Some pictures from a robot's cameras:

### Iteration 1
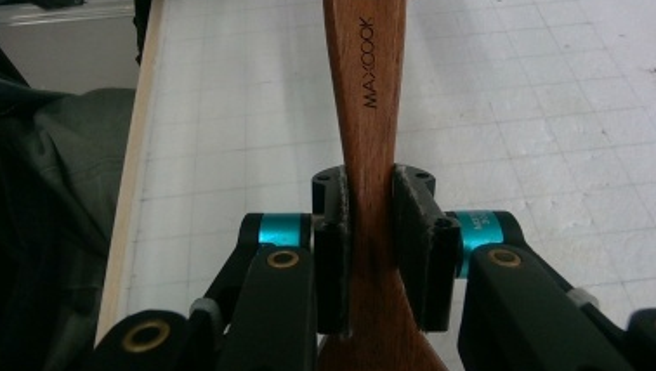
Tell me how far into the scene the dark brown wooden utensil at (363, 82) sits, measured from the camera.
Close to 9.1 centimetres.
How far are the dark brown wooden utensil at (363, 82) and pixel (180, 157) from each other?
About 11.8 centimetres, straight-line.

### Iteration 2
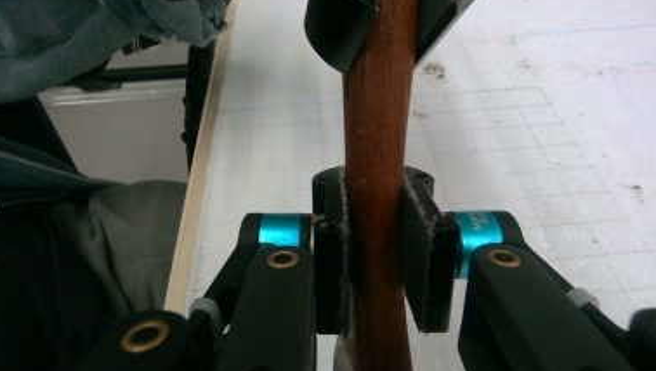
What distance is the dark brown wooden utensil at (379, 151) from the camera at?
About 8.5 centimetres.
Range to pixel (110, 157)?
Roughly 118.4 centimetres from the viewpoint.
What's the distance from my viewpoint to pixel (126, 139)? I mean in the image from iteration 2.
That's 122.7 centimetres.
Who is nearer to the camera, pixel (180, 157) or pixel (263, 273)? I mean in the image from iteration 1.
That would be pixel (263, 273).
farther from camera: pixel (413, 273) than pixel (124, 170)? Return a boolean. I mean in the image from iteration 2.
false
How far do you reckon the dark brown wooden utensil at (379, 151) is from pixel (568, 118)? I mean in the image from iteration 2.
Close to 23.7 centimetres.
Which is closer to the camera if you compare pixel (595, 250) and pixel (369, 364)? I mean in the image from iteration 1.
Pixel (369, 364) is in front.
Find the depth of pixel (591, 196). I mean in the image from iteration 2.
21.8 centimetres or so.
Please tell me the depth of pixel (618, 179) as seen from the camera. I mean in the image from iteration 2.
I'd estimate 22.4 centimetres.
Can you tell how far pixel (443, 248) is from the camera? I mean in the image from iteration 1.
About 7.1 centimetres.
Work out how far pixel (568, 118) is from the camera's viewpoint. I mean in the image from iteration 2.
Roughly 25.9 centimetres.
